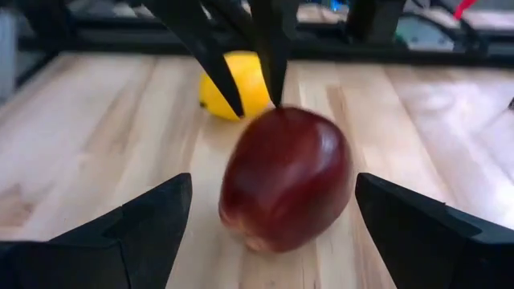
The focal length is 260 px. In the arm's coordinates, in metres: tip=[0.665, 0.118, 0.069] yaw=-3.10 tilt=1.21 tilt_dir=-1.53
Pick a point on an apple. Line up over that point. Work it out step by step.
Apple: at (285, 177)
Going straight down, the gripper lands at: (280, 195)
Gap right in the picture ≈ 0.002 m
Gap up in the picture ≈ 0.007 m
Picture right, in the arm's axes = (cos(yaw), sin(yaw)) = (cos(-3.10), sin(-3.10)) = (-0.999, -0.042)
Picture up, in the arm's axes = (-sin(yaw), cos(yaw)) = (0.042, -0.999)
Move = gap right · picture right + gap up · picture up = 0.002 · (-0.999, -0.042) + 0.007 · (0.042, -0.999) = (-0.002, -0.007) m
Target = tip + move = (0.665, 0.118) + (-0.002, -0.007) = (0.663, 0.111) m
Length of the move = √((-0.002)² + (-0.007)²) = 0.007 m
Lined up before moving (within 0.02 m)? 0.007 < 0.02, so yes
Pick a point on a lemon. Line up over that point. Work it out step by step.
Lemon: at (253, 82)
Going straight down, the gripper lands at: (280, 195)
Gap right in the picture ≈ -0.014 m
Gap up in the picture ≈ 0.117 m
Picture right, in the arm's axes = (cos(yaw), sin(yaw)) = (cos(-3.10), sin(-3.10)) = (-0.999, -0.042)
Picture up, in the arm's axes = (-sin(yaw), cos(yaw)) = (0.042, -0.999)
Move = gap right · picture right + gap up · picture up = -0.014 · (-0.999, -0.042) + 0.117 · (0.042, -0.999) = (0.019, -0.116) m
Target = tip + move = (0.665, 0.118) + (0.019, -0.116) = (0.684, 0.002) m
Length of the move = √(0.019² + (-0.116)²) = 0.118 m
Lined up before moving (within 0.02 m)? 0.118 ≥ 0.02, so no
